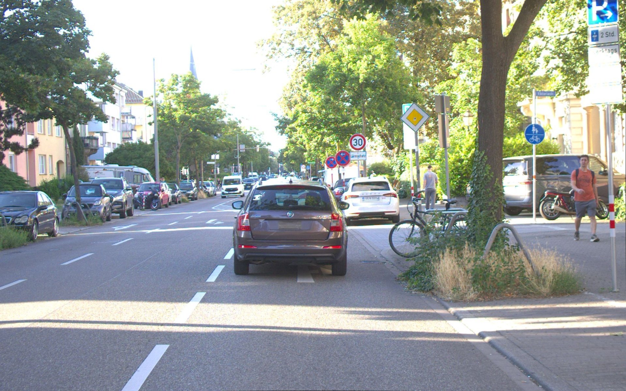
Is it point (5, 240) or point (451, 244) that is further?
point (5, 240)

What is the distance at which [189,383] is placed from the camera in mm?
8247

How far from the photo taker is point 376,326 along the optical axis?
11.5 meters

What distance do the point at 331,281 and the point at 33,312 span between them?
494 cm

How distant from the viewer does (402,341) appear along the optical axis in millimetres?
10390

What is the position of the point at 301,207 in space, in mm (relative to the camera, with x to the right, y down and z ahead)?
(-137, 220, 15907)

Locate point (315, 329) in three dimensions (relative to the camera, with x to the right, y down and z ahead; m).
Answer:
(0.04, 1.37, 11.14)

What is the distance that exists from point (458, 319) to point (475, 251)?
2659 mm

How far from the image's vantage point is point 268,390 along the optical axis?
7933mm

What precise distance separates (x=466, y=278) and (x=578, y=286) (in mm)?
1364

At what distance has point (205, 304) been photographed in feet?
43.4

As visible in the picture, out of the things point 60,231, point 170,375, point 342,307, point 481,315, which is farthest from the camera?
point 60,231

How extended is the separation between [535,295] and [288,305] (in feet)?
9.78

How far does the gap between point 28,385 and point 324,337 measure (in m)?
3.34

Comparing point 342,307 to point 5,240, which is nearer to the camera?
point 342,307

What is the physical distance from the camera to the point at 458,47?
197ft

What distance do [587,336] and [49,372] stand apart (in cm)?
492

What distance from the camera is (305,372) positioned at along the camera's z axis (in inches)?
342

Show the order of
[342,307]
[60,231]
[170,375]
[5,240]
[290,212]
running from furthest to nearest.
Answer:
[60,231] → [5,240] → [290,212] → [342,307] → [170,375]

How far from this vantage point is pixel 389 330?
11150 millimetres

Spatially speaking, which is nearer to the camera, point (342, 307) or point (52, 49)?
point (342, 307)

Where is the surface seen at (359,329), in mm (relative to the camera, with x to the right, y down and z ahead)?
(493, 1389, 11319)

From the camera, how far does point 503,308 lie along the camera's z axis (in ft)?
41.6
